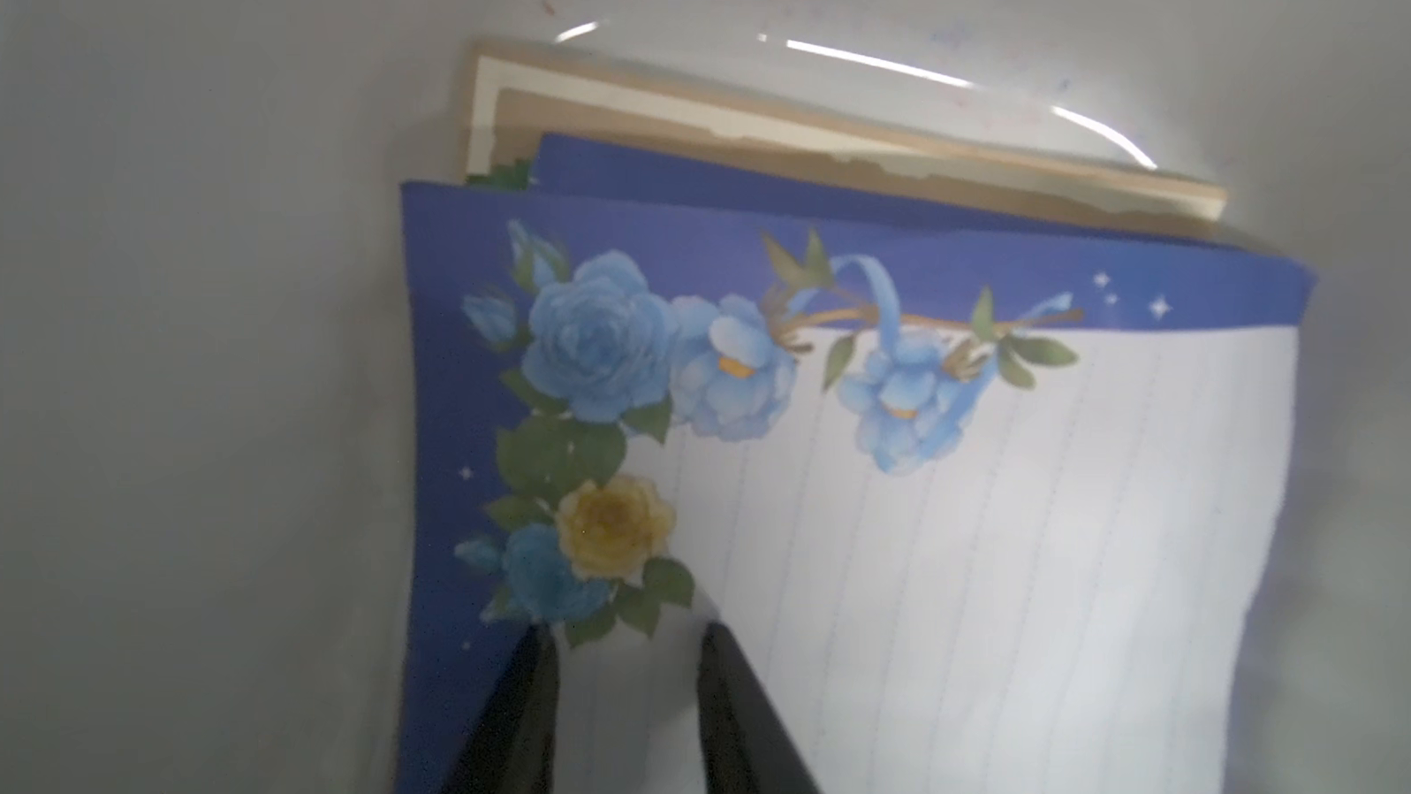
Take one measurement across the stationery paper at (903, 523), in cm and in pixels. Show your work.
Real span ~ 13.6 cm
Endpoints: (418, 514), (1271, 530)
Span in pixels = sqrt((1271 - 418)**2 + (530 - 514)**2) = 853 px
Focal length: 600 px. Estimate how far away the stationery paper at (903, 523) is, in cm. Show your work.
Depth = focal length * real span / span in pixels = 600 * 13.6 / 853 = 9.6 cm
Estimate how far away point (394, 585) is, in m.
0.09
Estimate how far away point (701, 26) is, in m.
0.09
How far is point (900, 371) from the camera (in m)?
0.09
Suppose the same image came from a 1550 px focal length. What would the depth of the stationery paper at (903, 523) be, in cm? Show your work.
Depth = focal length * real span / span in pixels = 1550 * 13.6 / 853 = 24.7 cm
